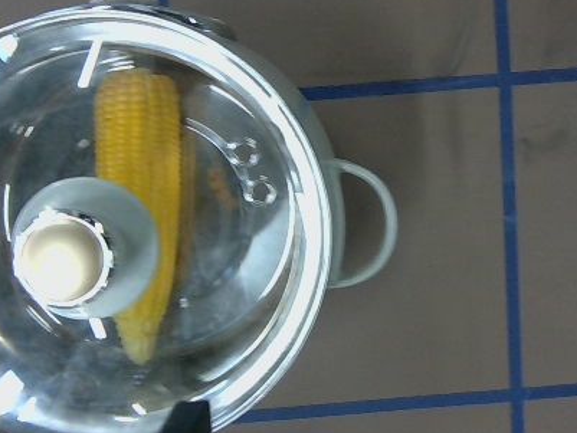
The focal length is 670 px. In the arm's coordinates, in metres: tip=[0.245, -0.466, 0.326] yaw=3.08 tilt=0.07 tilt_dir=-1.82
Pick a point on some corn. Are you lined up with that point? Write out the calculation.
Corn: pixel (137, 105)
Spot straight below the gripper: (372, 232)
Offset right in the picture ≈ -0.139 m
Offset up in the picture ≈ 0.090 m
Picture right, in the arm's axes = (cos(yaw), sin(yaw)) = (cos(3.08), sin(3.08)) = (-0.998, 0.062)
Picture up, in the arm's axes = (-sin(yaw), cos(yaw)) = (-0.062, -0.998)
Move = offset right × picture right + offset up × picture up = -0.139 × (-0.998, 0.062) + 0.090 × (-0.062, -0.998) = (0.133, -0.098) m
Goal = tip + move = (0.245, -0.466) + (0.133, -0.098) = (0.378, -0.564) m
Length of the move = √(0.133² + (-0.098)²) = 0.165 m
Lined up (within 0.02 m)? 0.165 ≥ 0.02, so no
